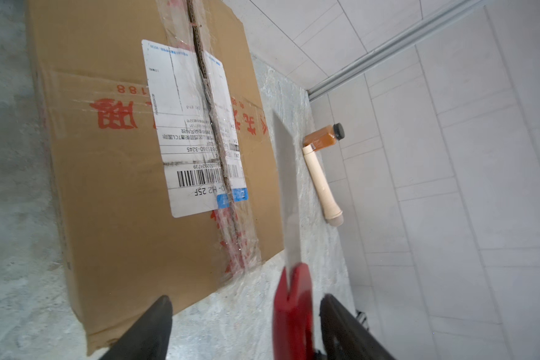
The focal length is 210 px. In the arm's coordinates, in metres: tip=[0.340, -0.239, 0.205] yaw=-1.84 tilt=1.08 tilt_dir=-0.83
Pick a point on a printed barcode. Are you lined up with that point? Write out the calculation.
Printed barcode: at (190, 177)
Spot straight below the gripper: (243, 307)
Offset right in the image: about -0.001 m
Offset up in the image: about 0.078 m
Image right, in the arm's axes = (cos(yaw), sin(yaw)) = (cos(-1.84), sin(-1.84)) = (-0.266, -0.964)
Image up, in the arm's axes = (-sin(yaw), cos(yaw)) = (0.964, -0.266)
Move = offset right * image right + offset up * image up = -0.001 * (-0.266, -0.964) + 0.078 * (0.964, -0.266) = (0.075, -0.020) m
New position = tip + move = (0.340, -0.239) + (0.075, -0.020) = (0.415, -0.259) m
Distance to move = sqrt(0.075^2 + (-0.020)^2) = 0.078 m
Lined up (within 0.02 m)? 0.078 >= 0.02, so no
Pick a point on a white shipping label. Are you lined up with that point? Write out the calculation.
White shipping label: at (182, 121)
Spot straight below the gripper: (243, 307)
Offset right in the image: about -0.013 m
Offset up in the image: about 0.120 m
Image right, in the arm's axes = (cos(yaw), sin(yaw)) = (cos(-1.84), sin(-1.84)) = (-0.266, -0.964)
Image up, in the arm's axes = (-sin(yaw), cos(yaw)) = (0.964, -0.266)
Move = offset right * image right + offset up * image up = -0.013 * (-0.266, -0.964) + 0.120 * (0.964, -0.266) = (0.119, -0.019) m
New position = tip + move = (0.340, -0.239) + (0.119, -0.019) = (0.459, -0.258) m
Distance to move = sqrt(0.119^2 + (-0.019)^2) = 0.121 m
Lined up (within 0.02 m)? 0.121 >= 0.02, so no
